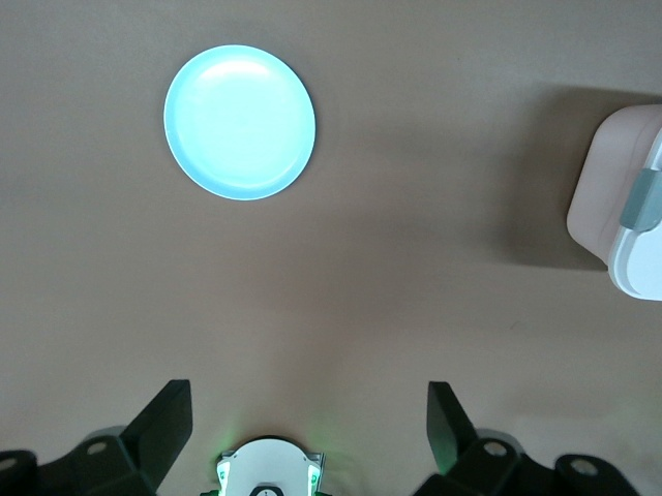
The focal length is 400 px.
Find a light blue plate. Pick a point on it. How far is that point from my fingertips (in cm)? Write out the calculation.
Where the fingertips would meet: at (309, 403), depth ≈ 16.4 cm
Light blue plate: at (238, 114), depth ≈ 50.2 cm
Ahead = object depth − fingertip depth = 50.2 − 16.4 = 33.8 cm
Right of the fingertips ≈ -11.0 cm
Down from the fingertips ≈ -23.6 cm
Total distance = √(ahead² + right² + down²) = √(33.8² + (-11.0)² + (-23.6)²) = 42.7 cm
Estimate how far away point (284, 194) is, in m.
0.552
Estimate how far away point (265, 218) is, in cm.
56.2
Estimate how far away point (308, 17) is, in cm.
47.0
